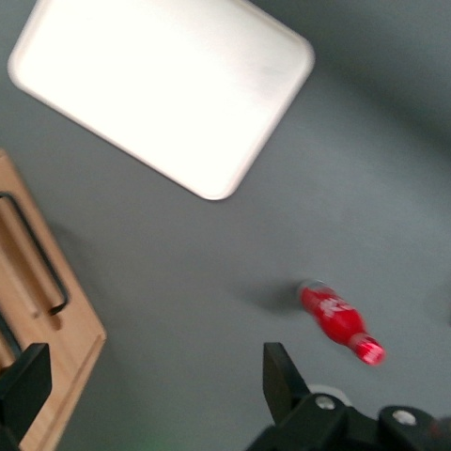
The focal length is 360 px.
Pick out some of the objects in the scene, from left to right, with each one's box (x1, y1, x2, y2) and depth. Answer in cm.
- white rectangular tray: [8, 0, 314, 199]; 54.2 cm
- red coca-cola bottle: [299, 280, 385, 365]; 46.6 cm

